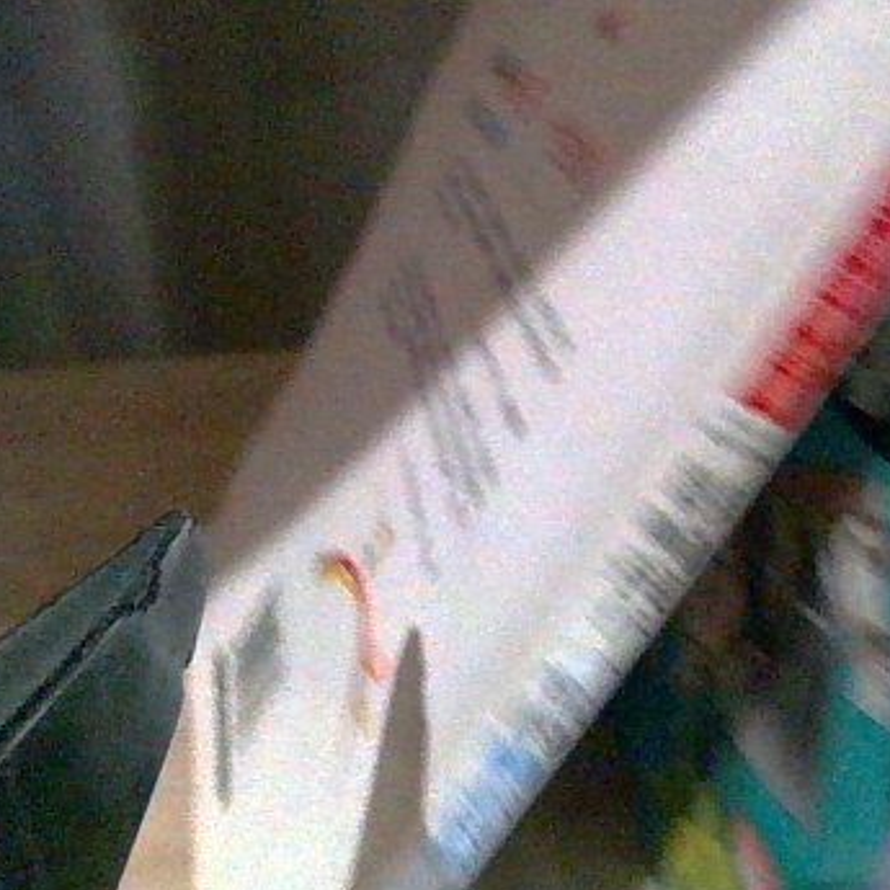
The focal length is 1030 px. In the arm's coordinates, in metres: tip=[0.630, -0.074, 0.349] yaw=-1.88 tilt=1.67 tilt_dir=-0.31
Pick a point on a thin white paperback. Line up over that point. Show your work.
Thin white paperback: at (728, 305)
Going straight down, the gripper lands at: (610, 564)
Error right in the image ≈ 0.011 m
Error up in the image ≈ 0.011 m
Image right, in the arm's axes = (cos(yaw), sin(yaw)) = (cos(-1.88), sin(-1.88)) = (-0.304, -0.953)
Image up, in the arm's axes = (-sin(yaw), cos(yaw)) = (0.953, -0.304)
Move = error right · image right + error up · image up = 0.011 · (-0.304, -0.953) + 0.011 · (0.953, -0.304) = (0.007, -0.014) m
Goal = tip + move = (0.630, -0.074) + (0.007, -0.014) = (0.637, -0.088) m
Length of the move = √(0.007² + (-0.014)²) = 0.016 m
Lined up already (within 0.02 m)? 0.016 < 0.02, so yes
